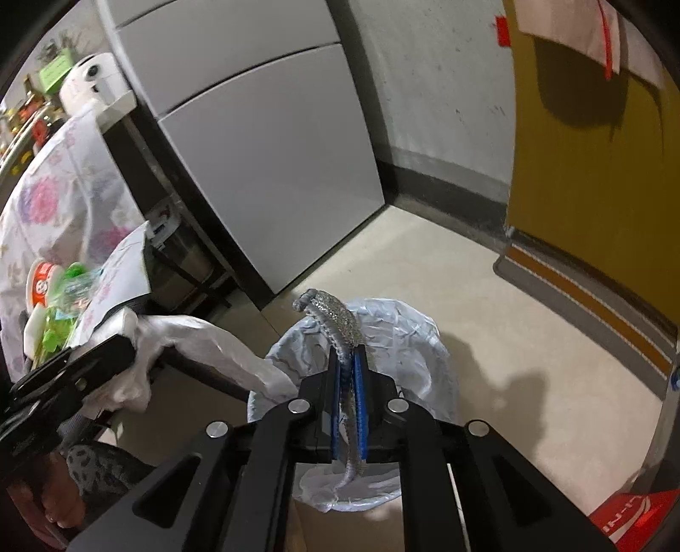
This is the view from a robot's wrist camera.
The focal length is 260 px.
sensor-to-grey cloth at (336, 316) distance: 112 mm.
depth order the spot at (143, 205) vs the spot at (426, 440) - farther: The spot at (143, 205).
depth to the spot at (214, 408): 611 mm.
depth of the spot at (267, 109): 470 mm.
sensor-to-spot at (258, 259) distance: 674 mm.
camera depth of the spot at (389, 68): 534 mm.
